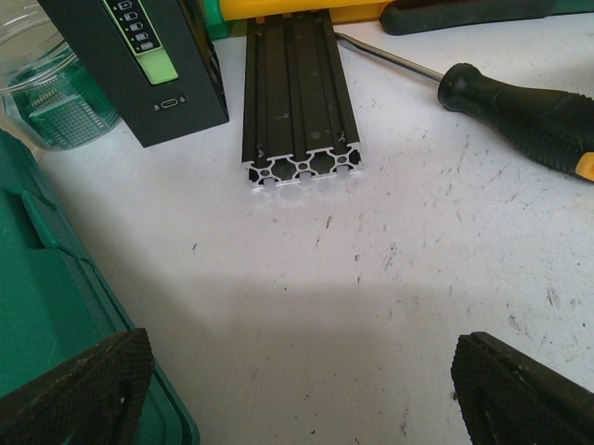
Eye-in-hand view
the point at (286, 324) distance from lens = 14.9 cm
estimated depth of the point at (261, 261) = 16.8 cm
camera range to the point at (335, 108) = 19.3 cm
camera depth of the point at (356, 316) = 14.6 cm
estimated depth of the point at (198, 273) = 17.0 cm
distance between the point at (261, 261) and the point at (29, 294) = 8.8 cm
